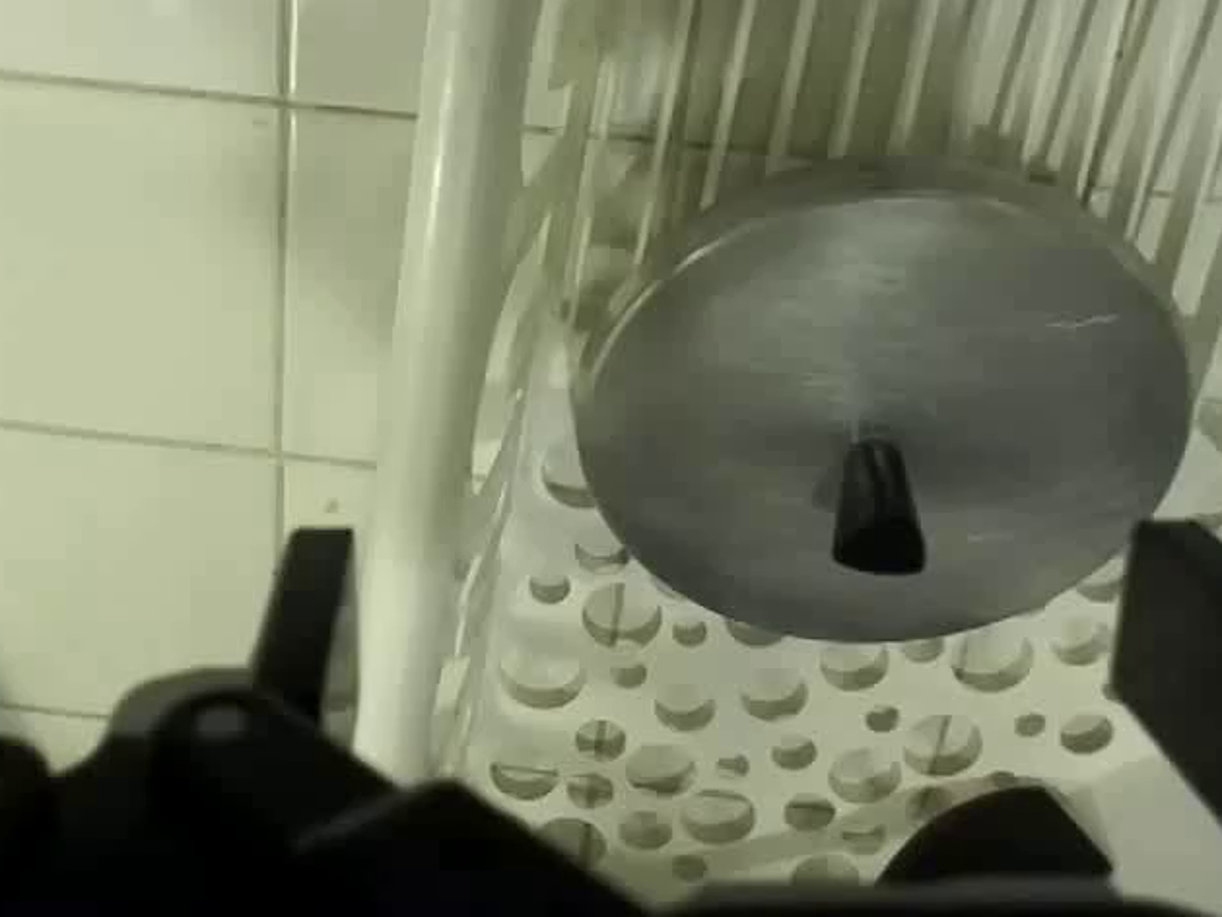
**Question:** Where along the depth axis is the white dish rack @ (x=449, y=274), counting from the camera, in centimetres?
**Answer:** I'd estimate 30 centimetres.

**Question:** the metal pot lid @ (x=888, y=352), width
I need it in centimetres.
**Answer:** Close to 16 centimetres.

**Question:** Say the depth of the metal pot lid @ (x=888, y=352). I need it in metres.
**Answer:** It's roughly 0.36 metres from the lens.

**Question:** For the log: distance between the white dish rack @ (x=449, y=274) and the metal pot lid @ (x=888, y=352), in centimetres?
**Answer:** It comes to 12 centimetres.

